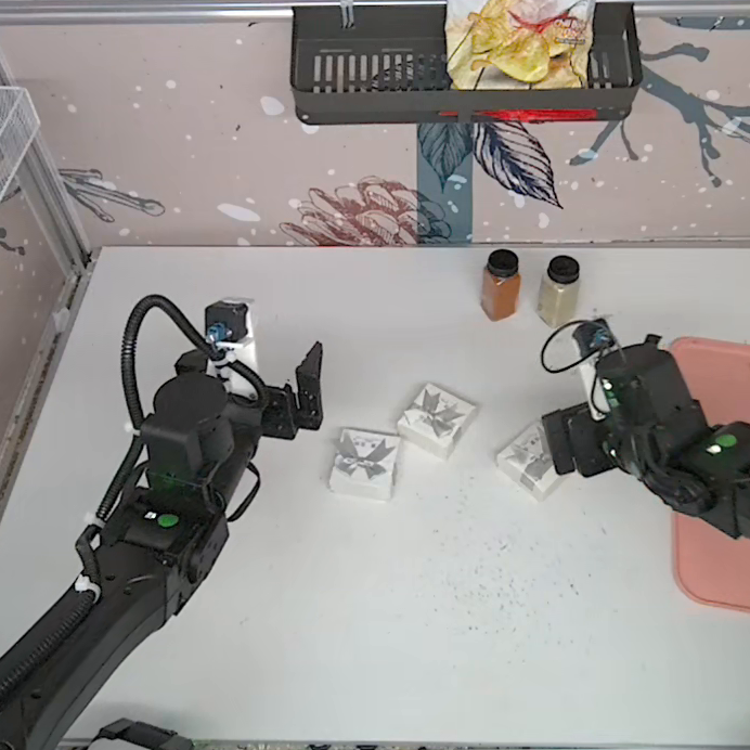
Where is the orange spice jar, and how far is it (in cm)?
(500, 282), 107.8 cm
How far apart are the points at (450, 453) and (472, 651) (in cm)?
23.4
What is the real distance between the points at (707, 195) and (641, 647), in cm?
68.4
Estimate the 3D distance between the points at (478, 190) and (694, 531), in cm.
57.1
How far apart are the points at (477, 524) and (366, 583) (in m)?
0.147
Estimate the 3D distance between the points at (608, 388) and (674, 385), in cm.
5.4
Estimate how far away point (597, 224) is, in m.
1.245
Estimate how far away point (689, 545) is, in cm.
91.0
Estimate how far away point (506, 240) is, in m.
1.267
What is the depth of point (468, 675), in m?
0.852
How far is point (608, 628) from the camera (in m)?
0.864
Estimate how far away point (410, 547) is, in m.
0.919
